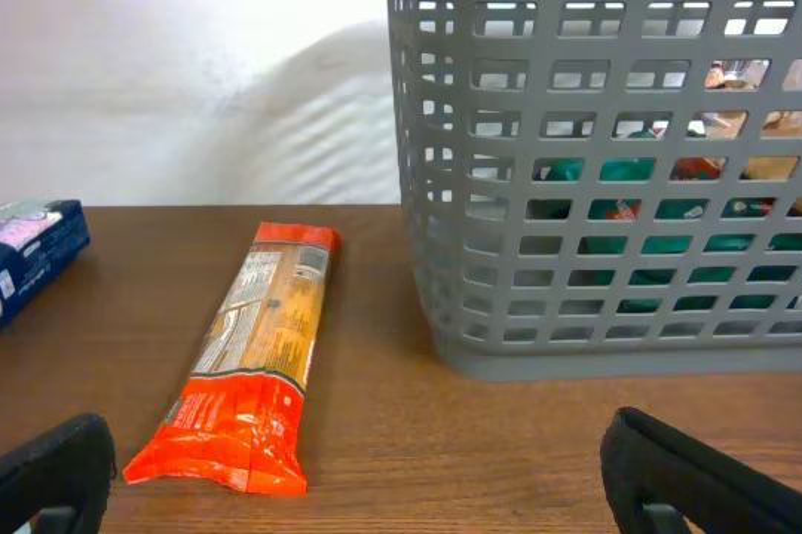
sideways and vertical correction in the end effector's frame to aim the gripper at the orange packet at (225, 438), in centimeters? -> Move 7.8 cm left and 12.7 cm down.
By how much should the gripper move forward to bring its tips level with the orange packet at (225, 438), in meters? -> 0.125 m more.
